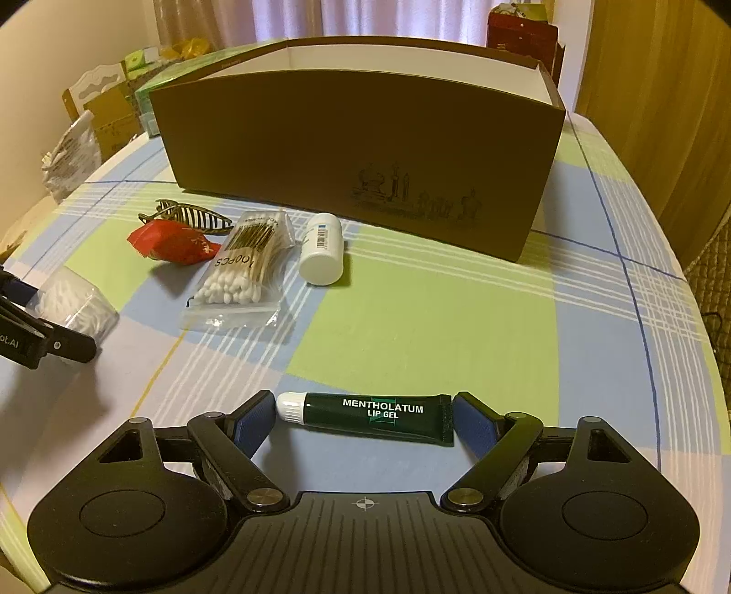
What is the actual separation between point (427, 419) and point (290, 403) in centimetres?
5.8

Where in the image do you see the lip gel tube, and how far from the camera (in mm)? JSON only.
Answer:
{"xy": [372, 417], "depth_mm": 131}

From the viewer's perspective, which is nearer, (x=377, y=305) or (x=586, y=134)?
(x=377, y=305)

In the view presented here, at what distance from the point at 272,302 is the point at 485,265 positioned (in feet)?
0.464

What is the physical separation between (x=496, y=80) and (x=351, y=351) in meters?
0.351

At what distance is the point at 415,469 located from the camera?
14.1 centimetres

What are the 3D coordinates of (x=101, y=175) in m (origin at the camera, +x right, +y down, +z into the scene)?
(-0.398, -0.212, 0.371)

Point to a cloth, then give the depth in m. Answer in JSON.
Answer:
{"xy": [434, 310], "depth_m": 0.198}

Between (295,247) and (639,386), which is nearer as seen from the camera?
(639,386)

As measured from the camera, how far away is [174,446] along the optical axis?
0.265ft

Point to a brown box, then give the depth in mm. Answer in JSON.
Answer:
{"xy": [357, 150], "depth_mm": 204}

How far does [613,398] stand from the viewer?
6.13 inches

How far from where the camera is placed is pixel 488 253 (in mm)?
225

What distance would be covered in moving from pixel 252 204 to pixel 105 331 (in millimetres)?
163

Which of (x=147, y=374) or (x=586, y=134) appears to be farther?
(x=586, y=134)

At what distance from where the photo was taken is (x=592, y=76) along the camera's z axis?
40.6cm

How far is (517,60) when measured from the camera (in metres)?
0.274

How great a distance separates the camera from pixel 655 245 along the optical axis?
9.43 inches

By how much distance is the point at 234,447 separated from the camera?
0.250 ft

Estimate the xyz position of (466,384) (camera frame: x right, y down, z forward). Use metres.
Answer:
(0.052, 0.035, 0.168)
